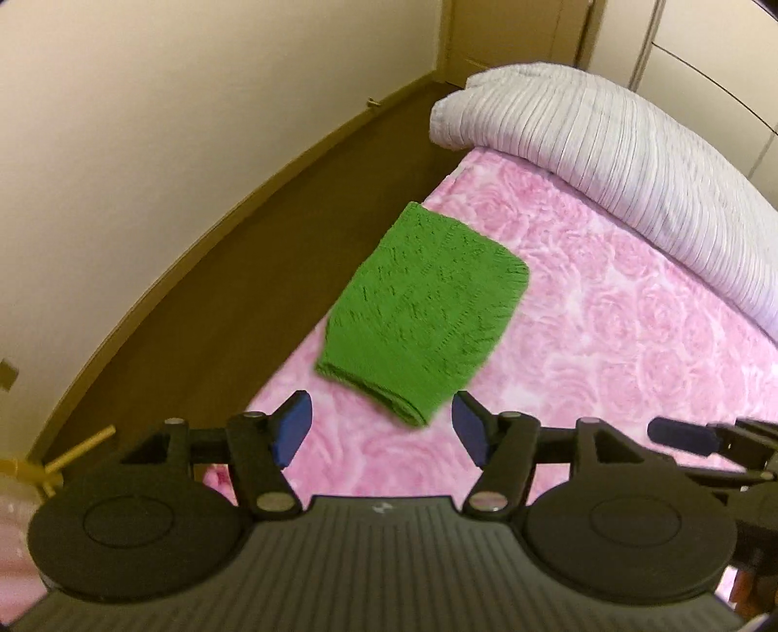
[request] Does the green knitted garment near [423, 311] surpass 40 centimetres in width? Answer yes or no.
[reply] no
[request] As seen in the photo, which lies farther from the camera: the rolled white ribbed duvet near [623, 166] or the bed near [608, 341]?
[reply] the rolled white ribbed duvet
